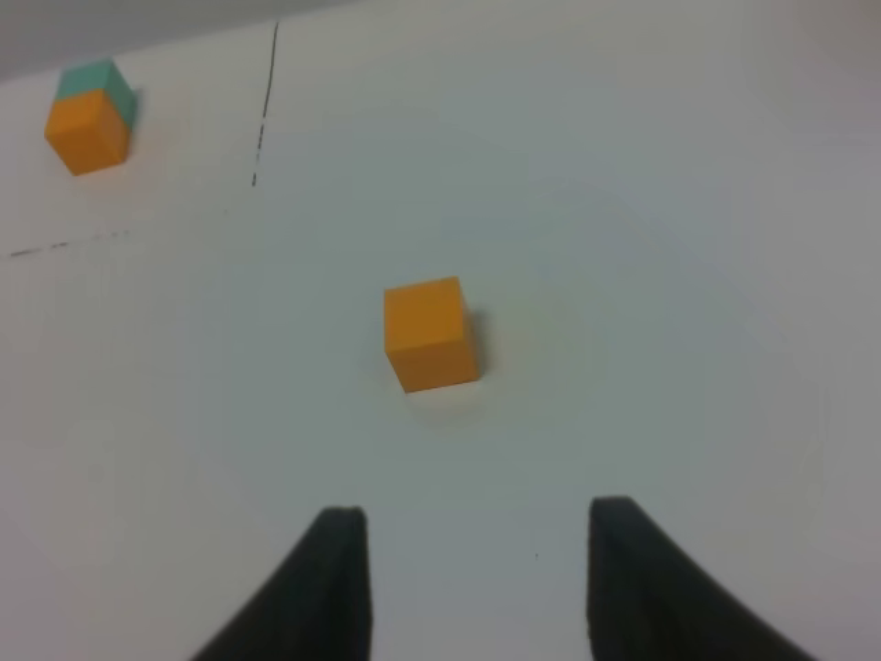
Q1. What is the remaining forward travel for the fingers to reach the orange cube near (430, 338)?
A1. 27.8 cm.

Q2. what's the side-to-side gap from the fingers to the orange cube near (430, 338)
A2. Left by 0.7 cm.

